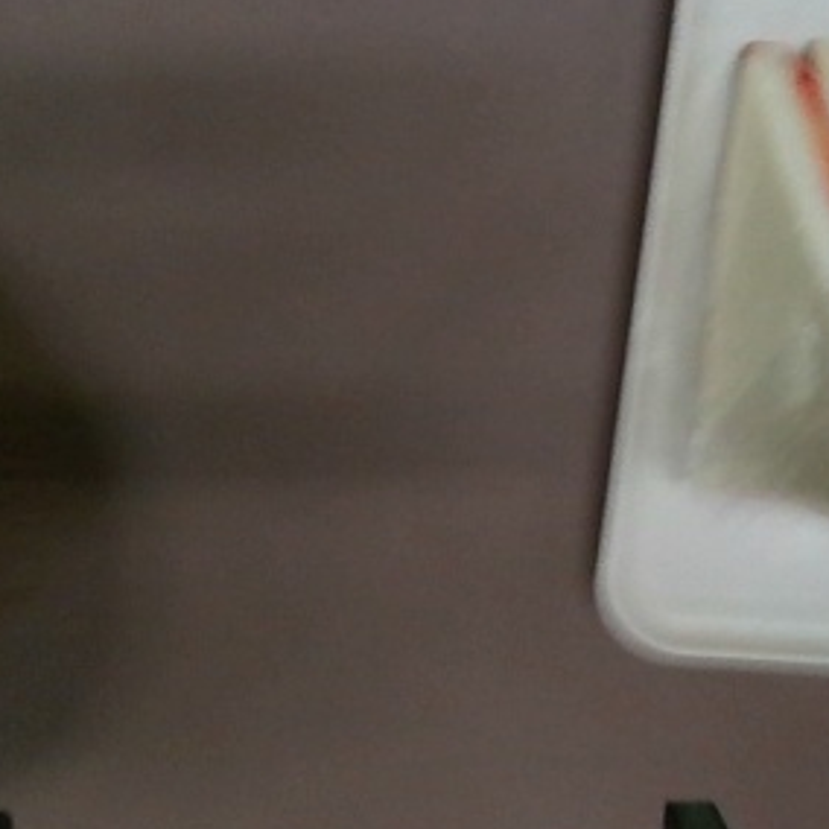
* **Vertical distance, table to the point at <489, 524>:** 0 millimetres.
